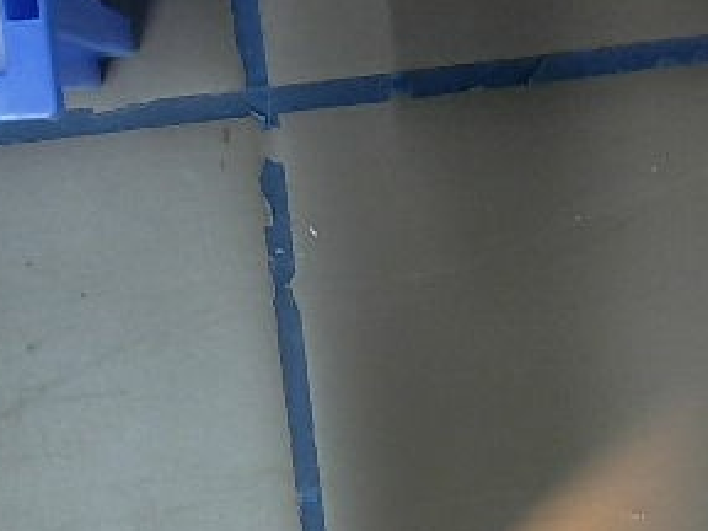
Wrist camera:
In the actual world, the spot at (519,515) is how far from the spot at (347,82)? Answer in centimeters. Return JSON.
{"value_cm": 18.6}
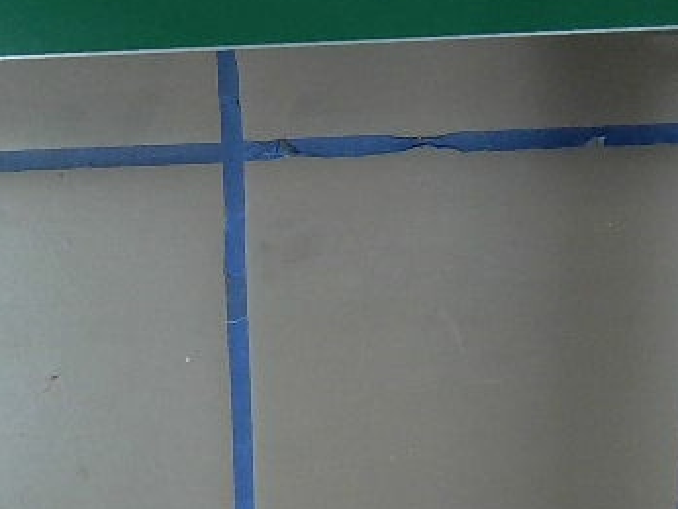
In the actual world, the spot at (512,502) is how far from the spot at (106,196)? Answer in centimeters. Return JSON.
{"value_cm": 26.4}
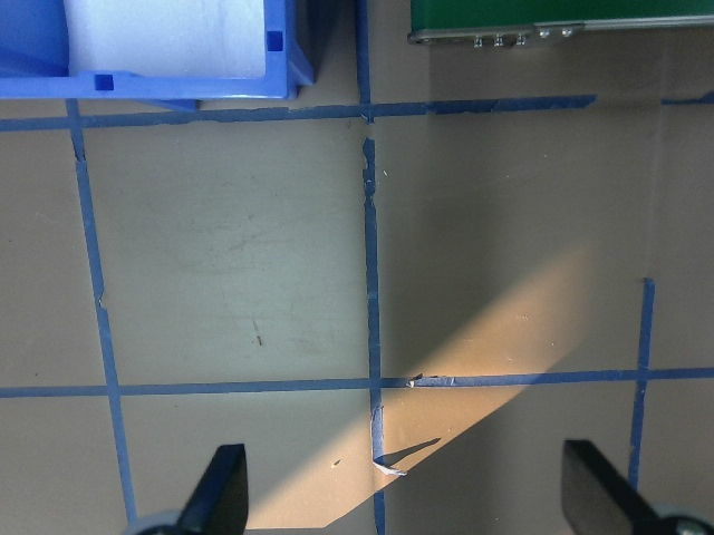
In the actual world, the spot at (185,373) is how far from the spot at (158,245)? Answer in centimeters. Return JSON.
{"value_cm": 12.0}
